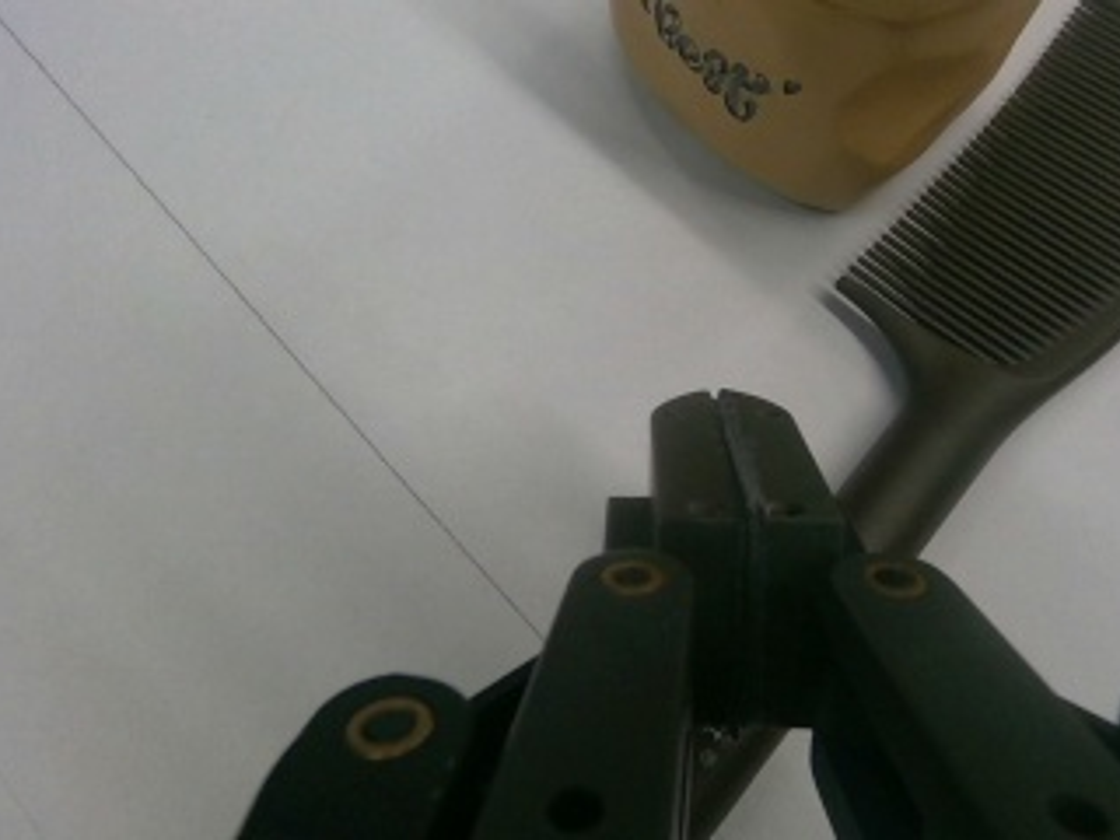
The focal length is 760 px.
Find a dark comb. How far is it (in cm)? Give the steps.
Location: (1051, 236)
Opposite edges: (925, 193), (1104, 350)
Apparent span = √((1104 - 925)² + (350 - 193)²) = 238 px
True span ≈ 4.9 cm
Depth = focal length · true span / apparent span = 760 · 4.9 / 238 = 15.6 cm
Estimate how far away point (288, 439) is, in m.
0.159
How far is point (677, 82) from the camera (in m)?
0.151
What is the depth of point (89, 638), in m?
0.150
